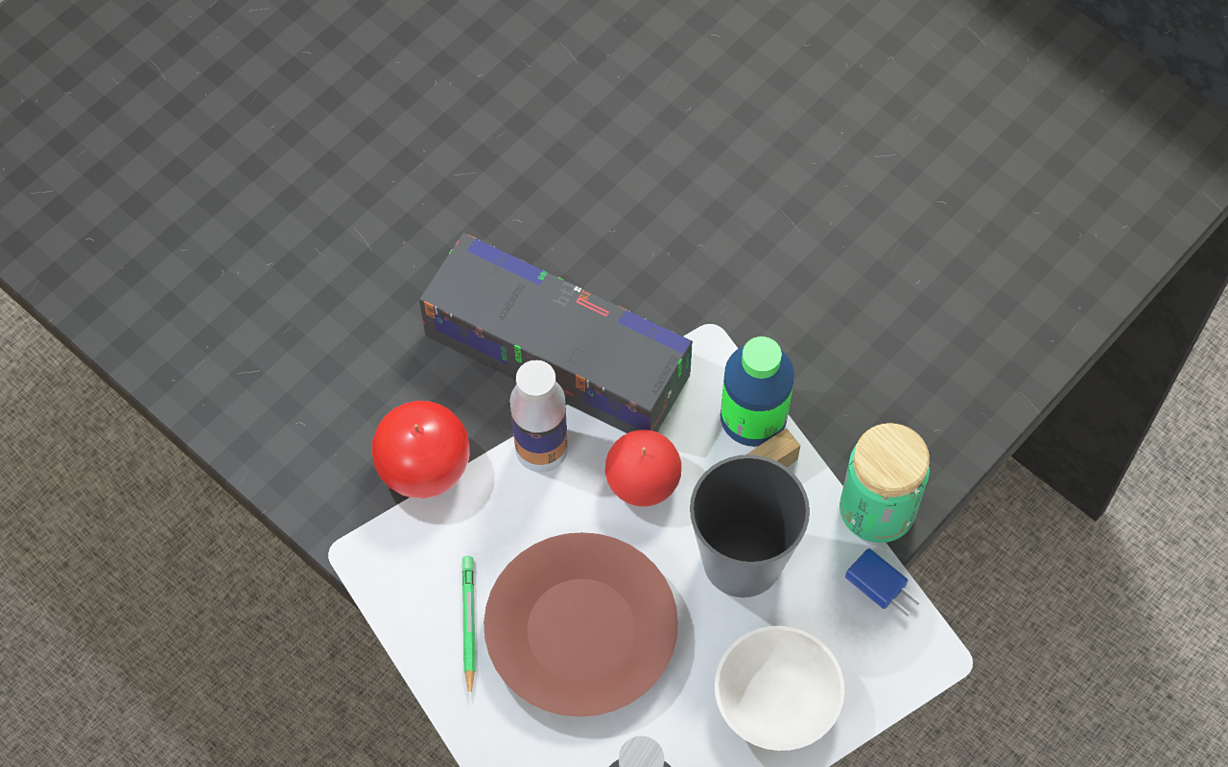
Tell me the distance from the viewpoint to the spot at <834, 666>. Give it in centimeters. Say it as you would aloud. One hundred sixty-three centimetres.
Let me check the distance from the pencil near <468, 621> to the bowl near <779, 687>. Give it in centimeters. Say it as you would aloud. Twenty-five centimetres.
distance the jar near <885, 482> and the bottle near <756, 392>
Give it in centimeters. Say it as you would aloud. Thirteen centimetres.
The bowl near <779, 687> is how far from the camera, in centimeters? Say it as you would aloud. One hundred sixty-five centimetres.
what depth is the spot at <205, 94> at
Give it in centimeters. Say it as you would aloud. One hundred ninety centimetres.
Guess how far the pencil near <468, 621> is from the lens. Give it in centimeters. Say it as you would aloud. One hundred sixty-seven centimetres.
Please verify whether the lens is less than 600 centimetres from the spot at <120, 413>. Yes.
